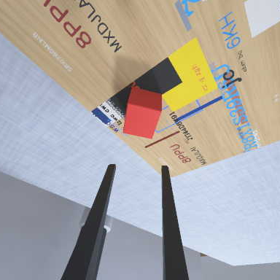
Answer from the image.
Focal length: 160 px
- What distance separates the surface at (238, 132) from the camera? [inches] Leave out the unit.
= 8.0
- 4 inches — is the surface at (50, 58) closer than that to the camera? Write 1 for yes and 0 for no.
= 0
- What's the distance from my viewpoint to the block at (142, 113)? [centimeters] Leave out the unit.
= 15.7
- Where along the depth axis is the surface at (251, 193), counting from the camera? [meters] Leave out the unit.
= 0.307
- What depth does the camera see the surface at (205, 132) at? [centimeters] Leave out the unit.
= 21.0
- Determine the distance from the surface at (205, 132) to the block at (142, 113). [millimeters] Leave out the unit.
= 103
